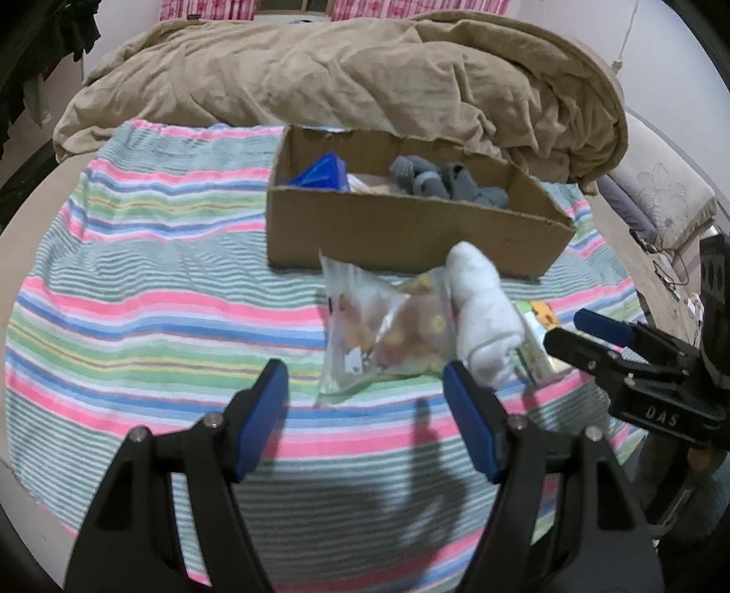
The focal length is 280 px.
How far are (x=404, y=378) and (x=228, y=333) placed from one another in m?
0.104

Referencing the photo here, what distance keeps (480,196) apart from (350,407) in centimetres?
21.6

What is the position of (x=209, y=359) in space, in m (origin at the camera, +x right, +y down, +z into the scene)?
(-0.084, 0.035, 0.134)

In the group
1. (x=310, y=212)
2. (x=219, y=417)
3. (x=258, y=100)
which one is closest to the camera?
(x=219, y=417)

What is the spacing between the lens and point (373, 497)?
11.5 cm

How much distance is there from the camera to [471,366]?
0.458 feet

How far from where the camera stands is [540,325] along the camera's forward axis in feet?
0.576

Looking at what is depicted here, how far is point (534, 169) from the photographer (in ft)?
1.435

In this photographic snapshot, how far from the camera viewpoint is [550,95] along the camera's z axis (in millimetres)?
323

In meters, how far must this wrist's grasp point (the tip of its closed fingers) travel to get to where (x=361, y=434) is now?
0.037

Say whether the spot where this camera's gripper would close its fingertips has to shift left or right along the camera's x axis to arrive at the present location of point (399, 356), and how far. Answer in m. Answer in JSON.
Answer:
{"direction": "right", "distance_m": 0.020}

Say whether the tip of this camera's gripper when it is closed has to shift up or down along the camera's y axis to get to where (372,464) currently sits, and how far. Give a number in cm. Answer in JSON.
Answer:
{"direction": "down", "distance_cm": 5.1}

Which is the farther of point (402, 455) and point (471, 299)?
point (471, 299)

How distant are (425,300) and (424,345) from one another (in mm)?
29

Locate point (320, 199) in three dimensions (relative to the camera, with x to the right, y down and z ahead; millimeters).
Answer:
(-23, -53, 148)

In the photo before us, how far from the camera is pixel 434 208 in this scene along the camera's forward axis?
16.0cm

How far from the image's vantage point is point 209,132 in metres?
0.271

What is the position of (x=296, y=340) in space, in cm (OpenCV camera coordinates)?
(-3.8, 2.6, 15.7)

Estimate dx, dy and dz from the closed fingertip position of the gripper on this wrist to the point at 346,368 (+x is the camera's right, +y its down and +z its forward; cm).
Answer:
(-0.8, 0.1, 0.3)

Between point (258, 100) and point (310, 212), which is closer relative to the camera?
point (310, 212)

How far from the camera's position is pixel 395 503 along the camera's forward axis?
11.5 cm

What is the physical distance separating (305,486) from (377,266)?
149mm

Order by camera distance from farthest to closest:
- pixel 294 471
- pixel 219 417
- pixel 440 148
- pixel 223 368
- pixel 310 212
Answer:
pixel 440 148, pixel 310 212, pixel 223 368, pixel 294 471, pixel 219 417

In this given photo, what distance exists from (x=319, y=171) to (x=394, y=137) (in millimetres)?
92

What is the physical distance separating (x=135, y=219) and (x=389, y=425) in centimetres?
28.8

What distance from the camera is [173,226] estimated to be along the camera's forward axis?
0.714 feet

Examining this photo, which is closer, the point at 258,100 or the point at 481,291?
the point at 481,291
